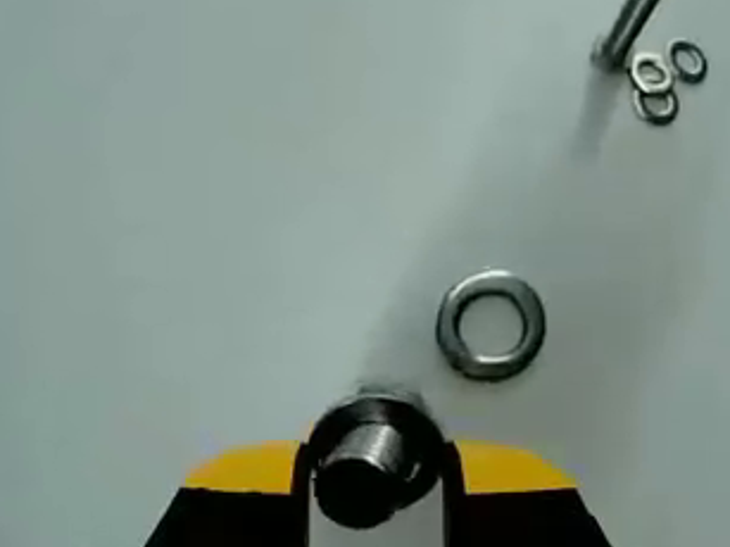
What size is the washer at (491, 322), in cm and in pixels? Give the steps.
True size ≈ 3.7 cm
Edge pixels: (491, 269), (491, 379)
Size in pixels = 379 - 269 = 110 px
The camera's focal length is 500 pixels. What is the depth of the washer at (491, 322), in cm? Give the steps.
Depth = focal length * true size / size in pixels = 500 * 3.7 / 110 = 16.8 cm
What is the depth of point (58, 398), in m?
0.182
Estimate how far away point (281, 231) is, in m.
0.181
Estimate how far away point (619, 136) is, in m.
0.170
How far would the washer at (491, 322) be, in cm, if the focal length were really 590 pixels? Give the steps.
Depth = focal length * true size / size in pixels = 590 * 3.7 / 110 = 19.8 cm
